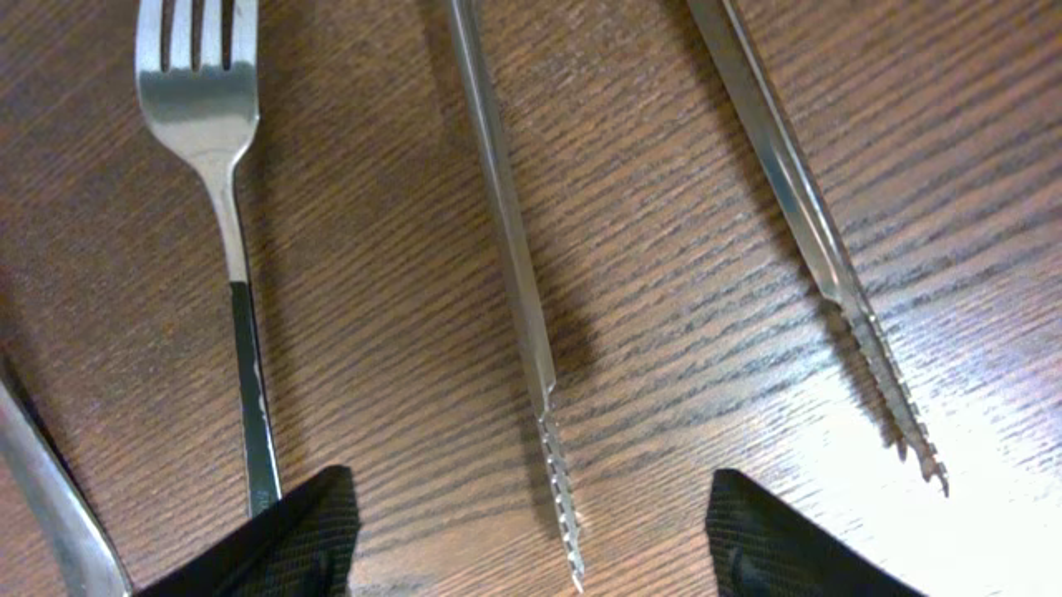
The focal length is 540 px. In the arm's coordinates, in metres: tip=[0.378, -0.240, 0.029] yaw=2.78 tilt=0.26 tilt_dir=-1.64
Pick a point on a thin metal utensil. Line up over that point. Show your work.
Thin metal utensil: at (838, 284)
Where the gripper would land: (538, 410)
Offset right in the image ≈ 0.068 m
Offset up in the image ≈ 0.033 m
Image right, in the arm's axes = (cos(yaw), sin(yaw)) = (cos(2.78), sin(2.78)) = (-0.935, 0.354)
Image up, in the arm's axes = (-sin(yaw), cos(yaw)) = (-0.354, -0.935)
Move = offset right · image right + offset up · image up = 0.068 · (-0.935, 0.354) + 0.033 · (-0.354, -0.935) = (-0.075, -0.007) m
Goal = tip + move = (0.378, -0.240) + (-0.075, -0.007) = (0.303, -0.247) m
Distance to move = √((-0.075)² + (-0.007)²) = 0.075 m
Lined up before moving (within 0.02 m)? 0.075 ≥ 0.02, so no
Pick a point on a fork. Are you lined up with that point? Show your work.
Fork: at (196, 98)
Where the gripper would land: (538, 410)
Offset right in the image ≈ -0.071 m
Offset up in the image ≈ 0.072 m
Image right, in the arm's axes = (cos(yaw), sin(yaw)) = (cos(2.78), sin(2.78)) = (-0.935, 0.354)
Image up, in the arm's axes = (-sin(yaw), cos(yaw)) = (-0.354, -0.935)
Move = offset right · image right + offset up · image up = -0.071 · (-0.935, 0.354) + 0.072 · (-0.354, -0.935) = (0.041, -0.092) m
Goal = tip + move = (0.378, -0.240) + (0.041, -0.092) = (0.419, -0.332) m
Distance to move = √(0.041² + (-0.092)²) = 0.101 m
Lined up (within 0.02 m)? 0.101 ≥ 0.02, so no
